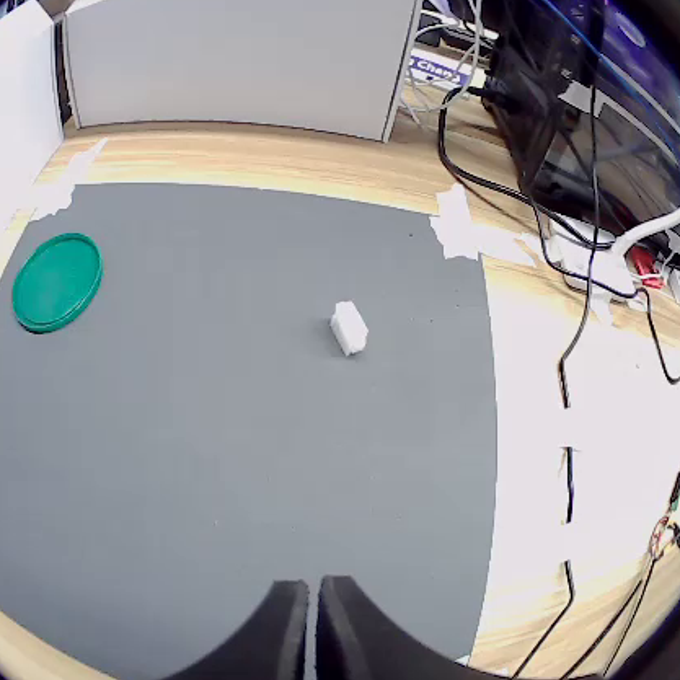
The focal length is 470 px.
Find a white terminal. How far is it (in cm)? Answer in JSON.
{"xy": [348, 325], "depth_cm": 27.6}
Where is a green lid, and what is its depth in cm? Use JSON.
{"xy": [59, 279], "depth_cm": 29.5}
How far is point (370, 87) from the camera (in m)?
0.34
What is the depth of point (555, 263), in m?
0.35
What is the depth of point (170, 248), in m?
0.32
